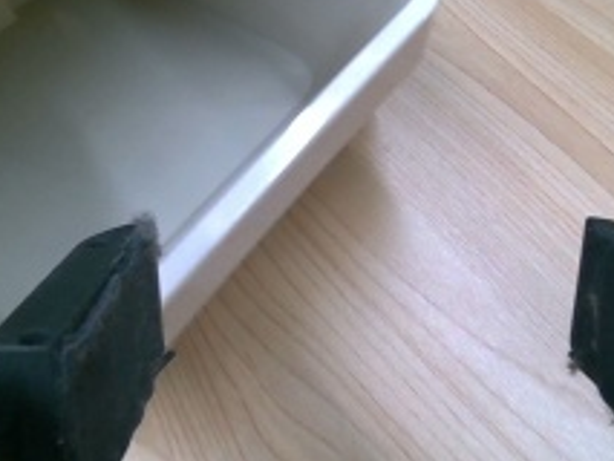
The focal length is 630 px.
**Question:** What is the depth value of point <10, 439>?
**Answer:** About 6.6cm

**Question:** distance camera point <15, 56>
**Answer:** About 22.3cm

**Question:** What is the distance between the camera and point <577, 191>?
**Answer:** About 19.8cm

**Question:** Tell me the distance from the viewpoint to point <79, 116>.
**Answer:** About 21.0cm

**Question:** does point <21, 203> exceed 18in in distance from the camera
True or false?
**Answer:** False

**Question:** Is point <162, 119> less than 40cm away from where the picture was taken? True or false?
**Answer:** True

